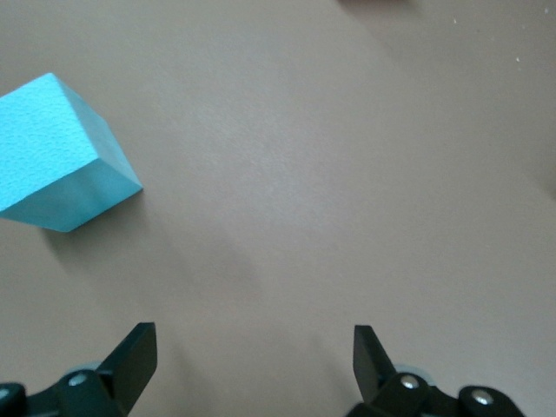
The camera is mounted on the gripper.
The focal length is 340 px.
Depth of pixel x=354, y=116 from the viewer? Close to 24.9 centimeters.
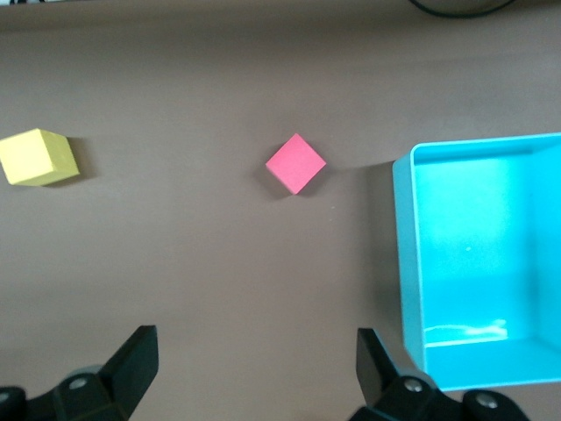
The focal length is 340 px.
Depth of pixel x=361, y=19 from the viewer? Close to 51.1 centimeters.
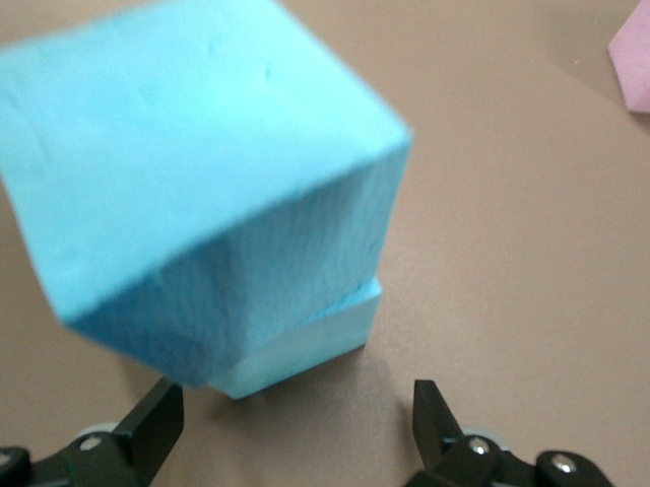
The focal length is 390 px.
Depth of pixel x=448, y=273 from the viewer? Close to 18.6 centimeters.
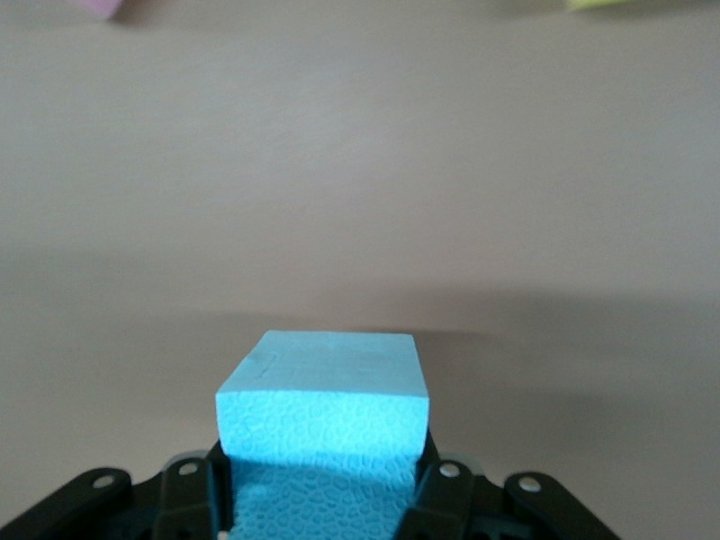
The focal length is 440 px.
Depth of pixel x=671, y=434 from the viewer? Close to 24.8 centimeters.
